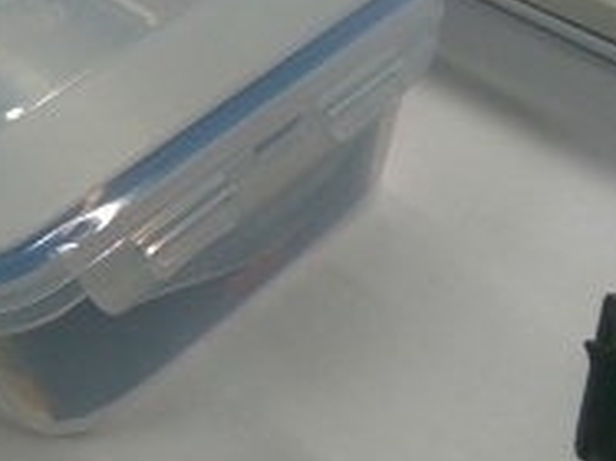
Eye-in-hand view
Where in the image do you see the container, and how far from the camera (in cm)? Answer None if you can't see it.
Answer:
(x=24, y=34), 12cm
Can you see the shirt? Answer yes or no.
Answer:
no
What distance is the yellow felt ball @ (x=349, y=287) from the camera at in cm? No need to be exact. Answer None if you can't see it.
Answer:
None
